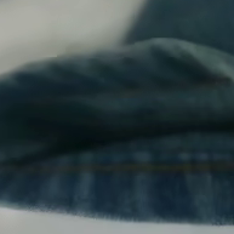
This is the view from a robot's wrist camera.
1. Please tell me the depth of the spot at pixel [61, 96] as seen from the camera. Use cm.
25.8 cm
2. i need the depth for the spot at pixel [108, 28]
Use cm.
30.1 cm
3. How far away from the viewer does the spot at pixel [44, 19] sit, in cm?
29.8 cm
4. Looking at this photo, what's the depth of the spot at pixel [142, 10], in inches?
11.6 in
